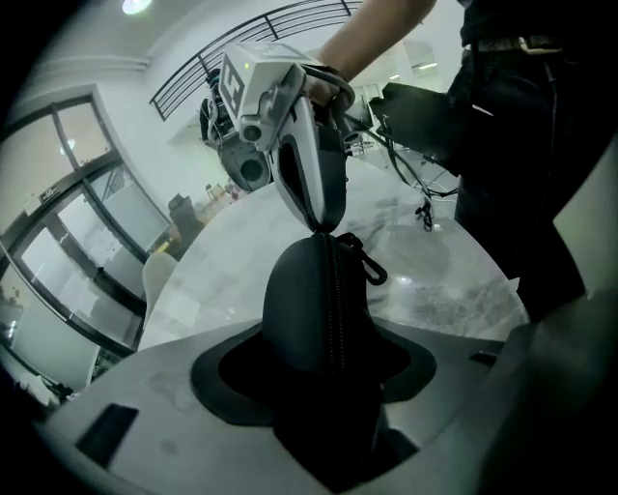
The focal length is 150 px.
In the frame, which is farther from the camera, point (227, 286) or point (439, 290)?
point (227, 286)

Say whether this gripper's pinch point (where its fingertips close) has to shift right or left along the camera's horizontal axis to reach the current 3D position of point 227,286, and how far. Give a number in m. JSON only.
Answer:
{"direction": "left", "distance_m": 0.148}

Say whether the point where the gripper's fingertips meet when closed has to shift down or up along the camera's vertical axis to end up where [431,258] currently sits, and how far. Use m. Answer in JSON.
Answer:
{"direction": "up", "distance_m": 0.042}

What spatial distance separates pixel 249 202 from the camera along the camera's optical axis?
48.8 cm

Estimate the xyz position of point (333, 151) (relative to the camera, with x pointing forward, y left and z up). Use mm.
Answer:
(94, -15, 70)

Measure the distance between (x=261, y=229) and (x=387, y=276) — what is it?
0.850 feet

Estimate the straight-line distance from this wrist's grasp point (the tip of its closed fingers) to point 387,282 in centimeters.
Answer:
7.4

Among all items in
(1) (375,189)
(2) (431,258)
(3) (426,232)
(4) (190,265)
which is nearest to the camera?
(2) (431,258)

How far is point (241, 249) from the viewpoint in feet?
0.906

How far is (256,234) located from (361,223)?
212 mm

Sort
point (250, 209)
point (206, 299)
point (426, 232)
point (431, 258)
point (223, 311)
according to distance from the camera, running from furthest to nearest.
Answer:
point (250, 209)
point (206, 299)
point (223, 311)
point (426, 232)
point (431, 258)

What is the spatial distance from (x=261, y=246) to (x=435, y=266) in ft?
0.851

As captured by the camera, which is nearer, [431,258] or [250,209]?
[431,258]

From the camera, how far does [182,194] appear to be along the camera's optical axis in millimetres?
2309

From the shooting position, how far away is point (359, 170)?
1.130 feet

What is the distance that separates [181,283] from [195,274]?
62 mm

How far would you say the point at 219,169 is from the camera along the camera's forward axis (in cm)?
337.9

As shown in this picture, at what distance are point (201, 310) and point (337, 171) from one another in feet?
0.910

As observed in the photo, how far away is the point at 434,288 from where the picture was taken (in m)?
0.111

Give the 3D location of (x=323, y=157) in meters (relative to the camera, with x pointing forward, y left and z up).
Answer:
(0.093, -0.008, 0.063)

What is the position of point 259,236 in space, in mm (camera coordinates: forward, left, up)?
(286, 109, 23)

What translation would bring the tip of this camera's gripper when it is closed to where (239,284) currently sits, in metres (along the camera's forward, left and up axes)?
(0.098, 0.120, -0.004)

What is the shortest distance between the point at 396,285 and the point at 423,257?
0.046m

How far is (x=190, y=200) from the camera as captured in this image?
178.8cm

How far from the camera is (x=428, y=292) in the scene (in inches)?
4.38

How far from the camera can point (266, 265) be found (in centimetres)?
21.5

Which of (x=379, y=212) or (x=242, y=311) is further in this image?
(x=379, y=212)
